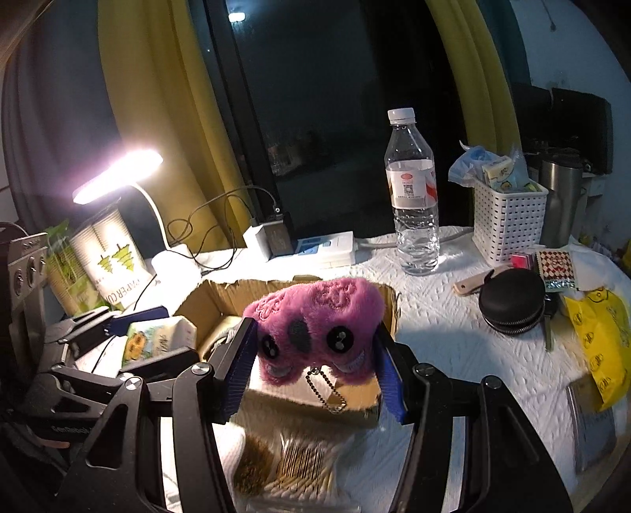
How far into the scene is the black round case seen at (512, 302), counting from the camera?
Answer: Roughly 0.183 m.
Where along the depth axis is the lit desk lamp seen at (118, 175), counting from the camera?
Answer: Its depth is about 0.248 m.
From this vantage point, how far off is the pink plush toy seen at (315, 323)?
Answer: 0.103 m.
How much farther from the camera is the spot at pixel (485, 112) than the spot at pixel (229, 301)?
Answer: I'd say 0.214 m.
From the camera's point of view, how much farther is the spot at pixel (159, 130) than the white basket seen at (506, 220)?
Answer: Depth difference is 0.204 m.
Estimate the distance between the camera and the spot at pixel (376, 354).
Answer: Estimated at 0.099 m.
